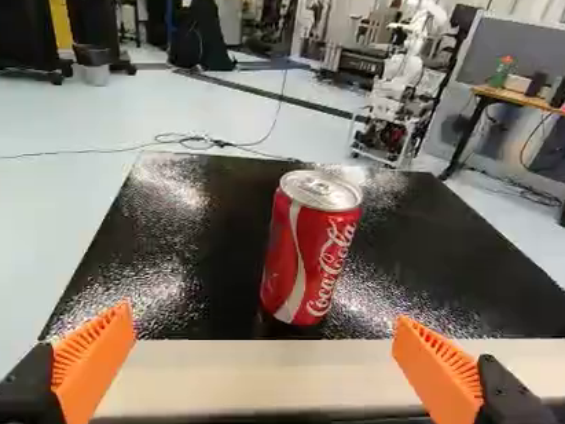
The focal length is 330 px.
The red drink can at pixel (309, 252) vs the surface at (282, 318), which is nearer the lens?
the red drink can at pixel (309, 252)
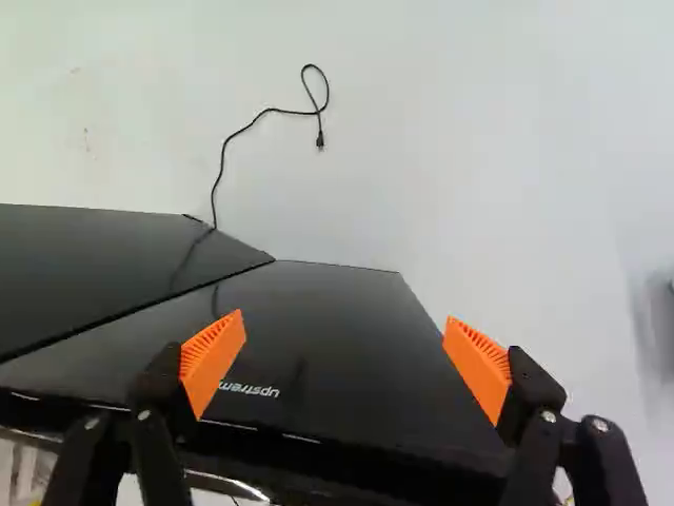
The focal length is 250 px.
The surface at (530, 472) vs the surface at (420, 289), which is nearer the lens?
the surface at (530, 472)
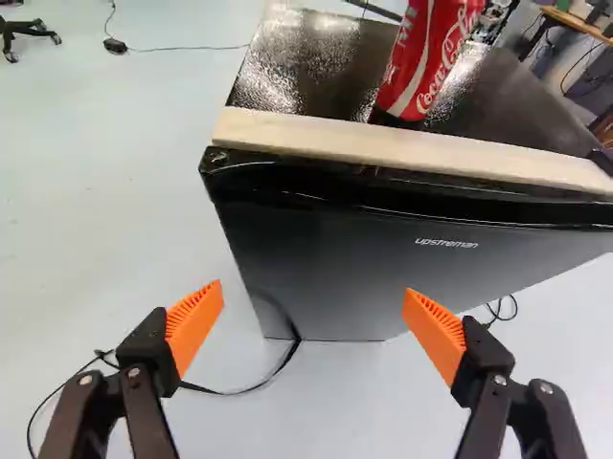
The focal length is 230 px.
The fridge at pixel (327, 249) vs the pale strip at pixel (383, 145), which is nearer the lens?
the pale strip
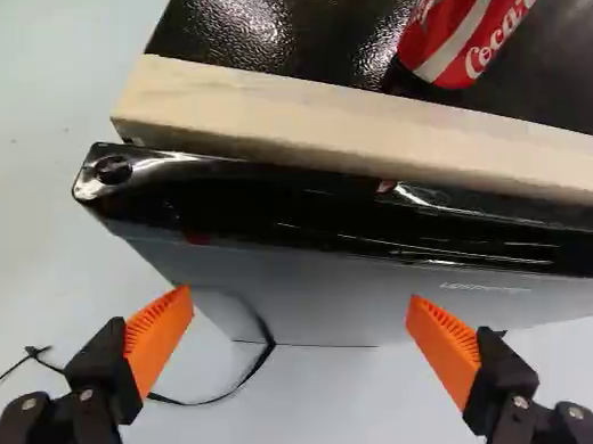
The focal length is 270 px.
The wooden strip at pixel (384, 128) vs the surface at (213, 48), which is nearer the lens?
the wooden strip at pixel (384, 128)
